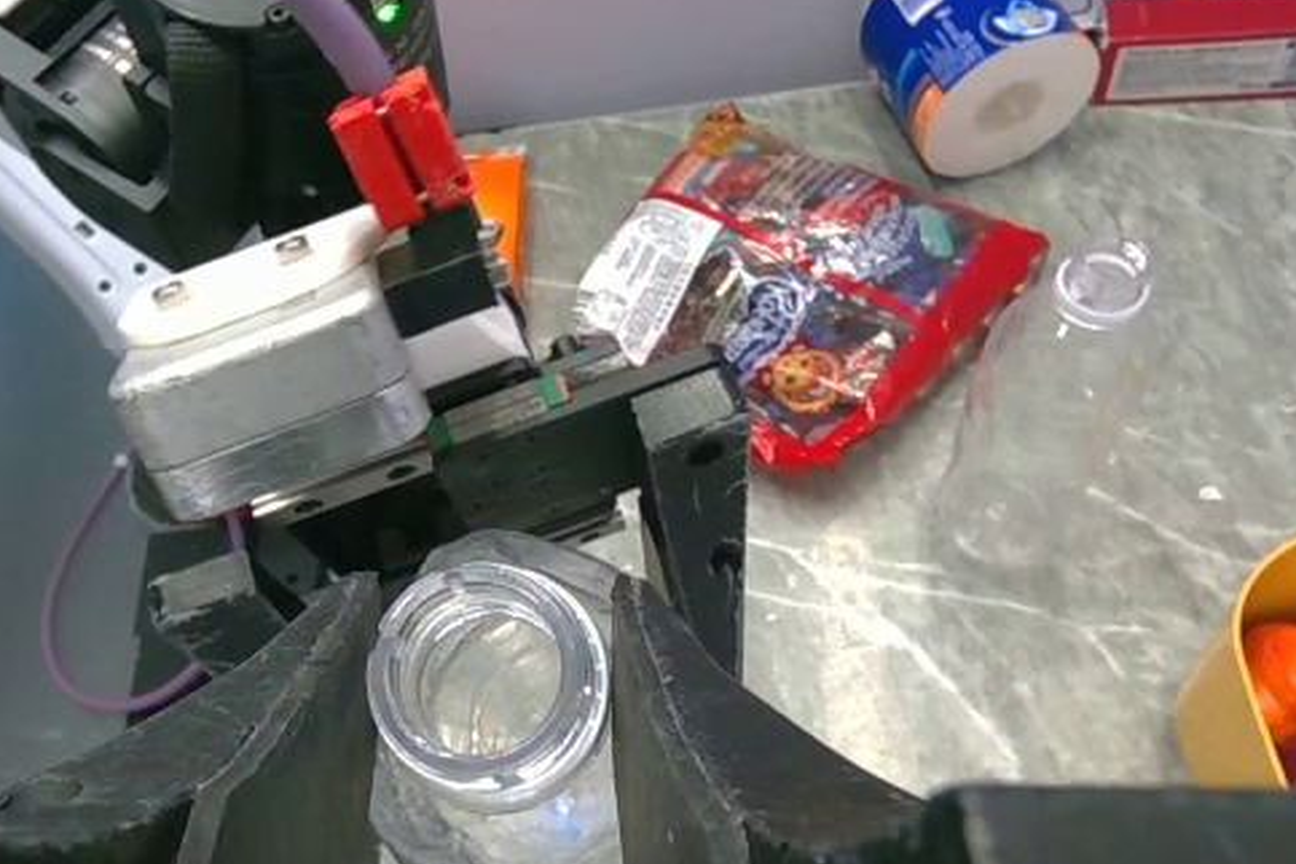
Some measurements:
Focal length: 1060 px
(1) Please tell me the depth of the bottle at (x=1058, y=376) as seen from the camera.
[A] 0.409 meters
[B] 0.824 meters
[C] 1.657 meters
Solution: A
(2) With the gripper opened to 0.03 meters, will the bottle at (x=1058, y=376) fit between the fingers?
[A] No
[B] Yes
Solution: A
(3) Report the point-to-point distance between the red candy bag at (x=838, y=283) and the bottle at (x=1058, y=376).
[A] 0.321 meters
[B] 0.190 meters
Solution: B
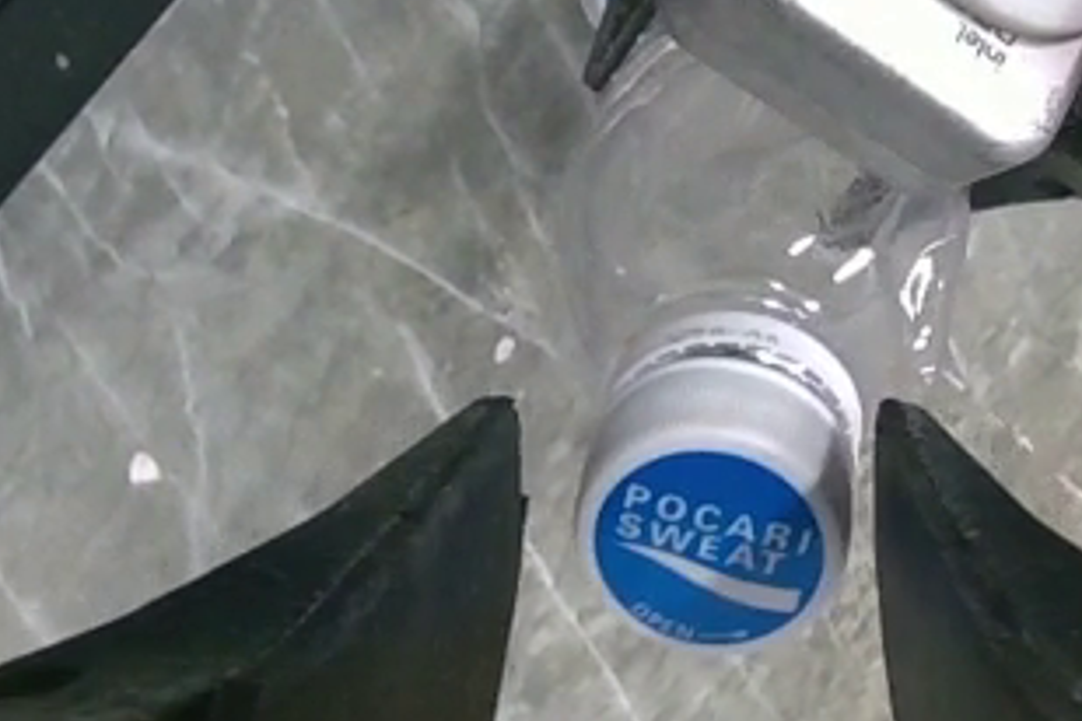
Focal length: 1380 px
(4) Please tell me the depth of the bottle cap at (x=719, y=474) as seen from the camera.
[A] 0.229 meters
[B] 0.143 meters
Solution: B
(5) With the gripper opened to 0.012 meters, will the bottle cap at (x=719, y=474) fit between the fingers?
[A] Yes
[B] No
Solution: B
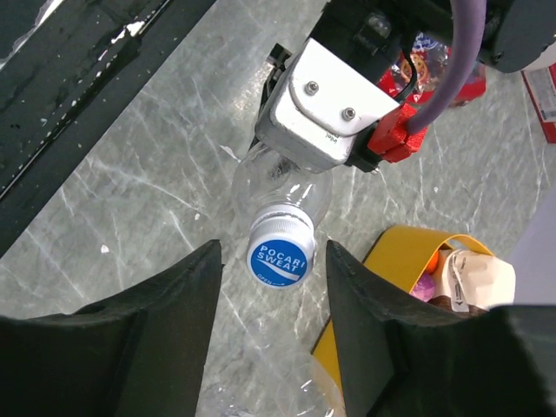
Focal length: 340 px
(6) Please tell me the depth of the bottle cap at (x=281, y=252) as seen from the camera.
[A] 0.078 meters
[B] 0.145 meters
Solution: B
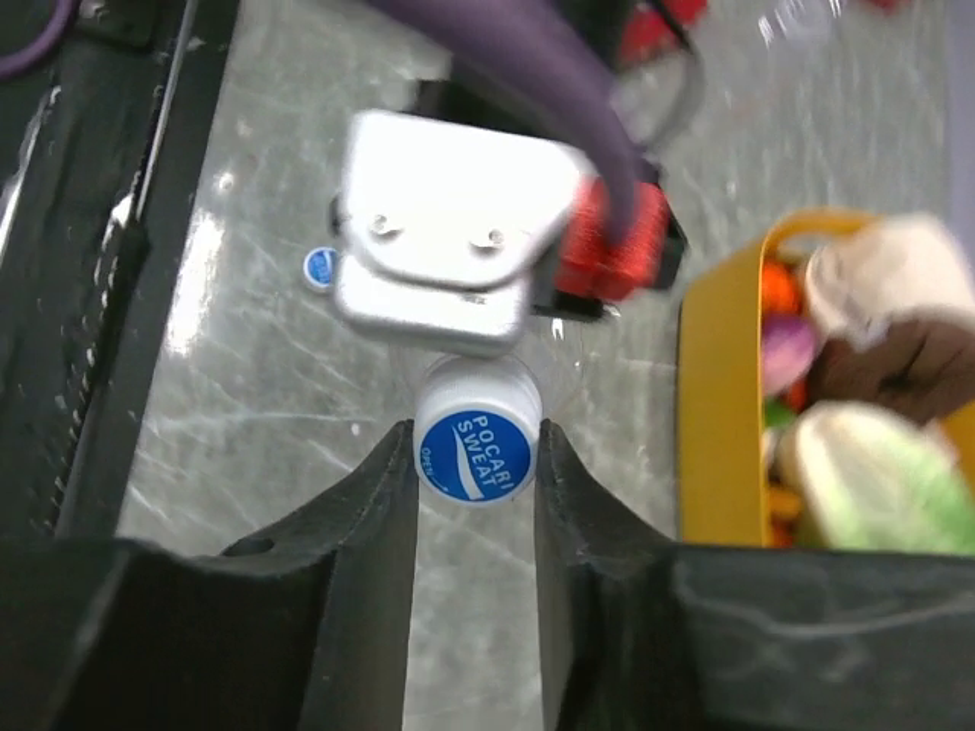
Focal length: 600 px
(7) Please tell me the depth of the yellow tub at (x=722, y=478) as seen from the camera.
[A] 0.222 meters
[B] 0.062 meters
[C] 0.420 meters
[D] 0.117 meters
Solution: C
